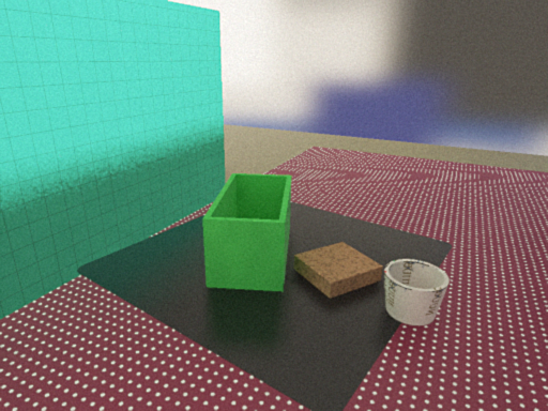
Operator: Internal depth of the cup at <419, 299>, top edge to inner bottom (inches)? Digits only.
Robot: 2
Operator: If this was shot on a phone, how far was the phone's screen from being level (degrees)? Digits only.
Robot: 69
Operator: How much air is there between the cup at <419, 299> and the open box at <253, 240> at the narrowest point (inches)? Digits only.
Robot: 4
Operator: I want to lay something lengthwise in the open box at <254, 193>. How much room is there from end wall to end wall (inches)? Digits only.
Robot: 7
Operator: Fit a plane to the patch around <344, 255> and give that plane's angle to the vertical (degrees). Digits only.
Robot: 90
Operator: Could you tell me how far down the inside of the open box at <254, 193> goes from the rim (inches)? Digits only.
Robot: 3
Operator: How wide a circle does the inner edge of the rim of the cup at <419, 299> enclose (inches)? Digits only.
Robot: 2
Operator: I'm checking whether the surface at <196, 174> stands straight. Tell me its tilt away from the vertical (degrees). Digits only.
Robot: 0
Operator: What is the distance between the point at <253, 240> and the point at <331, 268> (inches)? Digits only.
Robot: 4
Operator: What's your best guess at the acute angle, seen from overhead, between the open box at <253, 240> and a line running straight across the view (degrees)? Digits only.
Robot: 85
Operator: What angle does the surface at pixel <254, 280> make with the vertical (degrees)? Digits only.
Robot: 0
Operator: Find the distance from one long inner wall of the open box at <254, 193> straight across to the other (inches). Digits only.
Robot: 3
